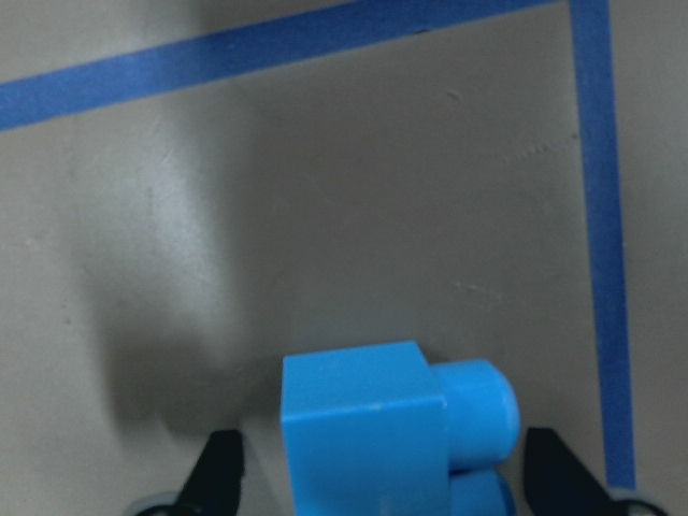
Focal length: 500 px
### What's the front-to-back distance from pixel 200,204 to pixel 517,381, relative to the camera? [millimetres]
24

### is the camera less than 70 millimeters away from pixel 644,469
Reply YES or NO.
NO.

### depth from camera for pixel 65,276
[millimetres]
127

